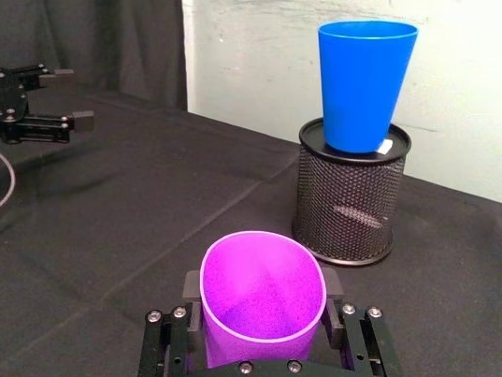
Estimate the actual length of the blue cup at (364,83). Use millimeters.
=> About 98 millimeters
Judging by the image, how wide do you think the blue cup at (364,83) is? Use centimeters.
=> About 5.2 centimeters
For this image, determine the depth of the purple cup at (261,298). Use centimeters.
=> About 17.3 centimeters
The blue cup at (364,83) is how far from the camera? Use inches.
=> About 9.1 inches
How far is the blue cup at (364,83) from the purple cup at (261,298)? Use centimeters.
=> About 14.5 centimeters
